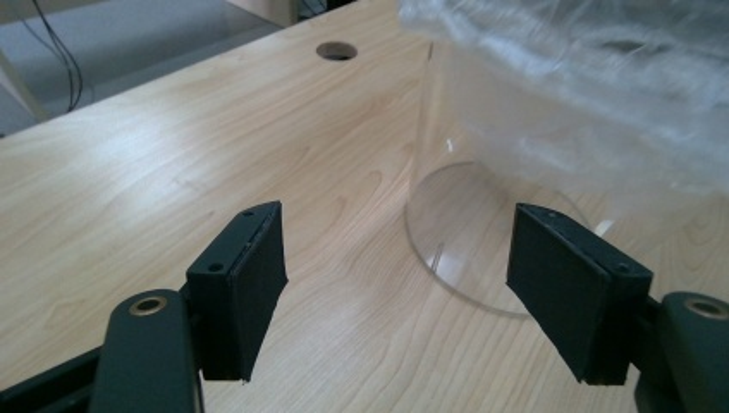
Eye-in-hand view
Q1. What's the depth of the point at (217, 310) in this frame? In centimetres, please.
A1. The camera is separated from the point at (217, 310) by 6.9cm.

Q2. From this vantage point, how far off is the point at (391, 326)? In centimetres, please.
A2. The distance from the camera to the point at (391, 326) is 22.0cm.

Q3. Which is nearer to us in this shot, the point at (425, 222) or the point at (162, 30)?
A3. Measured from the camera, the closer of the point at (425, 222) and the point at (162, 30) is the point at (425, 222).

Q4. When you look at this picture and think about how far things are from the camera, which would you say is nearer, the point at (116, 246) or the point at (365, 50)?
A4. In this photo, of the point at (116, 246) and the point at (365, 50), the one closer to the camera is the point at (116, 246).

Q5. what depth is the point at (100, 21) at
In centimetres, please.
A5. In camera coordinates, the point at (100, 21) has a depth of 180.7cm.

